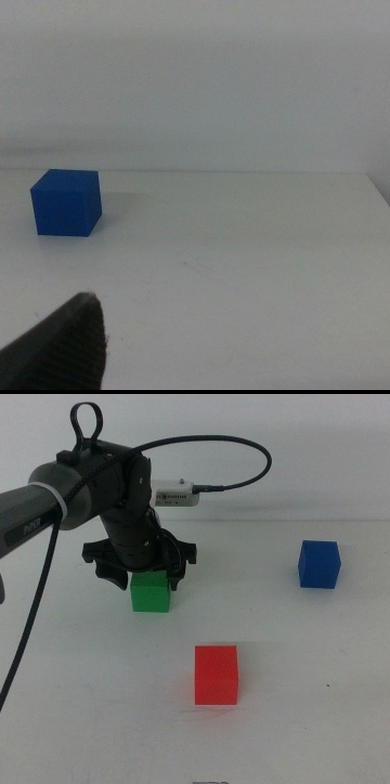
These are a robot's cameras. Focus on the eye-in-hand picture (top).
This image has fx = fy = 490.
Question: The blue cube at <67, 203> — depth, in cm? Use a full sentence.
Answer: Relative to the camera, the blue cube at <67, 203> sits at a depth of 48.7 cm.

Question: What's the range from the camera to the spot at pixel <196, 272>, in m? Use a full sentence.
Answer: The spot at pixel <196, 272> is at a depth of 0.443 m.

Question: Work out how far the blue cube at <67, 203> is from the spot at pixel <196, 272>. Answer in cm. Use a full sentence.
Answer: As the crow flies, the blue cube at <67, 203> to the spot at pixel <196, 272> is 14.7 cm.

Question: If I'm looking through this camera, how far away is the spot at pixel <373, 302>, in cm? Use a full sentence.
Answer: Measured from the camera, the spot at pixel <373, 302> is 39.9 cm away.

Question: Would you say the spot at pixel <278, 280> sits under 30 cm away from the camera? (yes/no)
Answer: no

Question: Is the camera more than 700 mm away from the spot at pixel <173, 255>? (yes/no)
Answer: no

